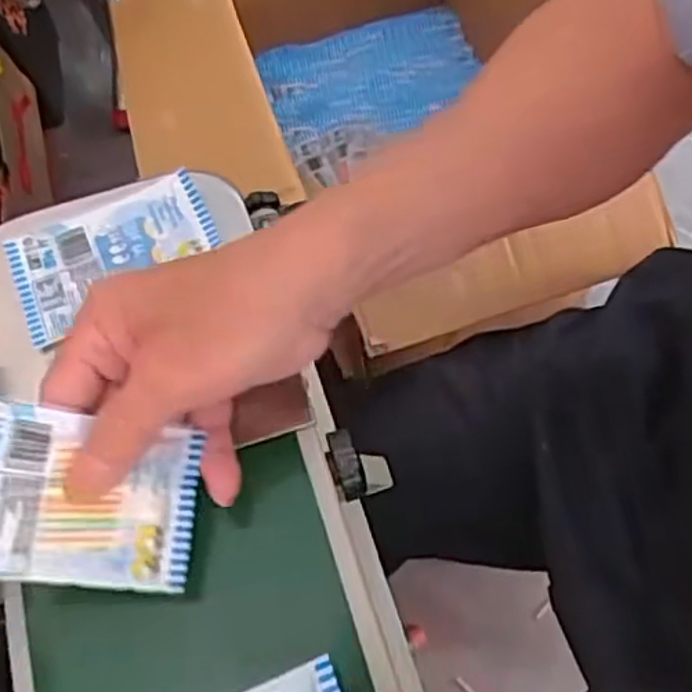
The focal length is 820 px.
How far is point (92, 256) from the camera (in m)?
0.425
